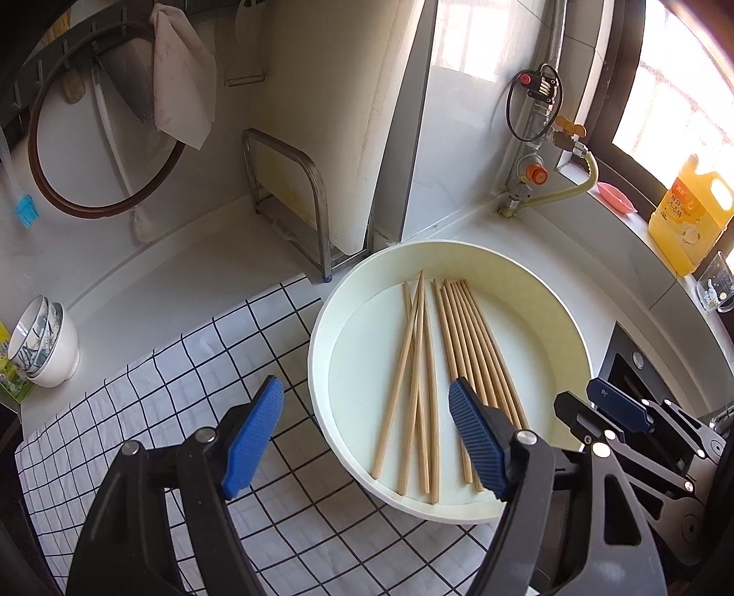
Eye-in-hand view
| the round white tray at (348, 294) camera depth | 28.3 centimetres |
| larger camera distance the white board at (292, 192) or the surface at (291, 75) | The white board at (292, 192) |
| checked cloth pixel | (182, 367) |
